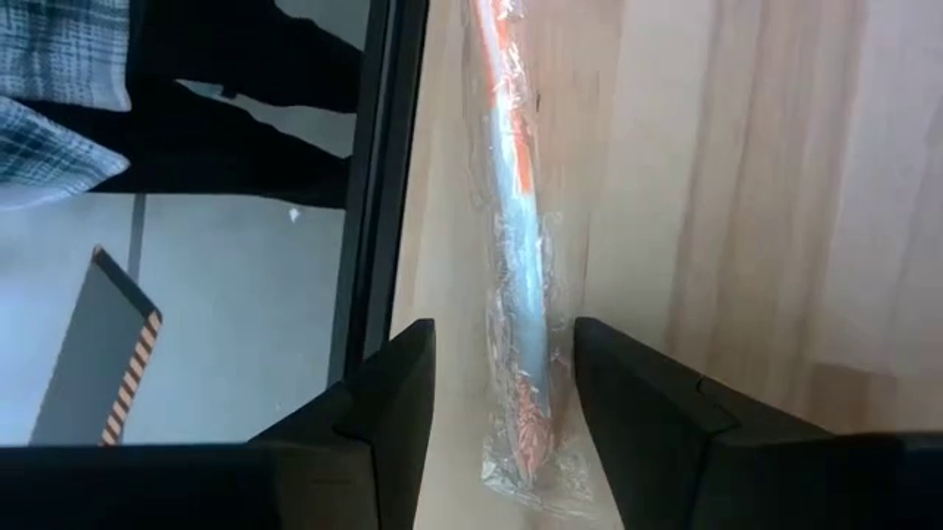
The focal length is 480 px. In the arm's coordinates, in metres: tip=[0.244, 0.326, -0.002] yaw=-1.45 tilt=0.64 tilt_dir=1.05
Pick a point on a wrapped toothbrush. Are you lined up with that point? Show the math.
Wrapped toothbrush: at (516, 265)
Where the gripper would land, going straight down: (515, 342)
Error right in the picture ≈ 0.001 m
Error up in the picture ≈ 0.017 m
Picture right, in the arm's axes = (cos(yaw), sin(yaw)) = (cos(-1.45), sin(-1.45)) = (0.121, -0.993)
Picture up, in the arm's axes = (-sin(yaw), cos(yaw)) = (0.993, 0.121)
Move = error right * picture right + error up * picture up = 0.001 * (0.121, -0.993) + 0.017 * (0.993, 0.121) = (0.017, 0.001) m
New position = tip + move = (0.244, 0.326) + (0.017, 0.001) = (0.261, 0.327) m
Distance to move = sqrt(0.017^2 + 0.001^2) = 0.017 m
Lined up (within 0.02 m)? 0.017 < 0.02, so yes
